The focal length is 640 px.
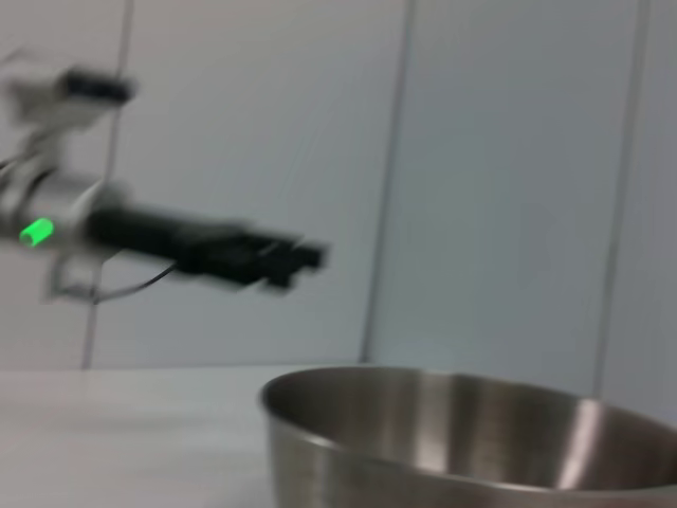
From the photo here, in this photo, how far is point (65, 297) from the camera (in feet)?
2.391

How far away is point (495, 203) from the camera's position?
0.818m

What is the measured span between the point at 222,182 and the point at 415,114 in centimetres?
28.8

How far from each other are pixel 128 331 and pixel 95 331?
37 millimetres

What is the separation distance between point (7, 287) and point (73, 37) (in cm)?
27.8

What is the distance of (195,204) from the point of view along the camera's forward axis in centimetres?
78.2

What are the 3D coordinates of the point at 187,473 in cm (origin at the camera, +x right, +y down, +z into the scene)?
(-12.8, 17.7, 52.5)

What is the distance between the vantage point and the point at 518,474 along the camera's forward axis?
411 millimetres

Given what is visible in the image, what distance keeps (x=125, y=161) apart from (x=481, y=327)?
18.82 inches

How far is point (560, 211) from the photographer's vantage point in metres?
0.756

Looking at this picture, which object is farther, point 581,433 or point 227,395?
point 227,395

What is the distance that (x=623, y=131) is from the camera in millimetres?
701

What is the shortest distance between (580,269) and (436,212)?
0.704 ft

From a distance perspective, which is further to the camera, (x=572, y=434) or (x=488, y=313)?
(x=488, y=313)

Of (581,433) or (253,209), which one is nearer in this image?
(581,433)

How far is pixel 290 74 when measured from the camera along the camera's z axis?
2.685 feet

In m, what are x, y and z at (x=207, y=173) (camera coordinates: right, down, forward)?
(-0.169, -0.101, 0.784)

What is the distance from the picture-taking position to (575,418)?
15.76 inches

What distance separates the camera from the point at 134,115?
28.85 inches

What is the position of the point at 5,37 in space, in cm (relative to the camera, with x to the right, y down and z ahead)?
(-34.9, -22.4, 66.3)

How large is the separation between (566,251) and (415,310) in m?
0.231
